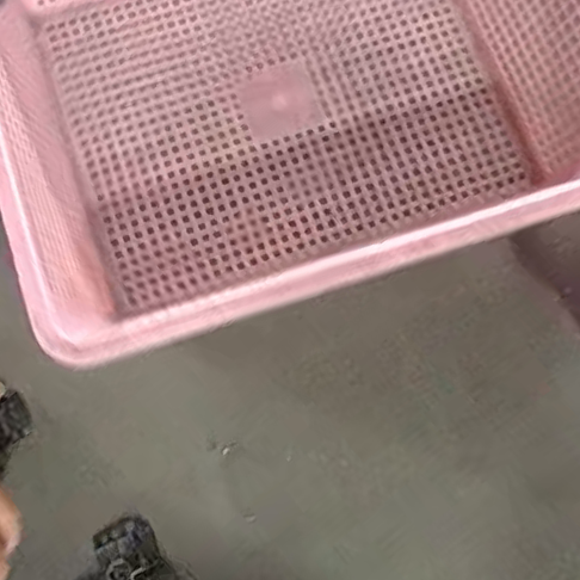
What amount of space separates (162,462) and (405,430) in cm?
16.4

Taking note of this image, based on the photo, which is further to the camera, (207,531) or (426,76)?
(426,76)

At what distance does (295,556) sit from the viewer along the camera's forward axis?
470 millimetres

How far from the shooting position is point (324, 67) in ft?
1.735

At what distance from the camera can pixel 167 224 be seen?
493 millimetres

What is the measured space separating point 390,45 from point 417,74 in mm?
30

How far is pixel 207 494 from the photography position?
471 mm

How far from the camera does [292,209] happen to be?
0.505 meters

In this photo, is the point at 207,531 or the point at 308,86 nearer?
the point at 207,531

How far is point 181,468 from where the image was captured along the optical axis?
471mm

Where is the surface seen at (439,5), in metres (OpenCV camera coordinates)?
(0.113, -0.217, 0.545)

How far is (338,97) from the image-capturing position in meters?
0.526

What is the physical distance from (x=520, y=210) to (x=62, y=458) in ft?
1.050

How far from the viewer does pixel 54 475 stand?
462 mm

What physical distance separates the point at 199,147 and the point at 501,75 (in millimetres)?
226

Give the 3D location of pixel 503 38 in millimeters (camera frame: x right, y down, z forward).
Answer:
(151, -182, 523)

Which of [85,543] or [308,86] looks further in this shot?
[308,86]

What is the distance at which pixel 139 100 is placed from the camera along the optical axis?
1.659ft

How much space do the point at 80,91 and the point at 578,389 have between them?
15.98 inches

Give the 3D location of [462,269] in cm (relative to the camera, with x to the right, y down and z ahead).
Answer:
(11.8, -1.6, 51.3)

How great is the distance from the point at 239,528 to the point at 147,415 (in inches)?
3.64
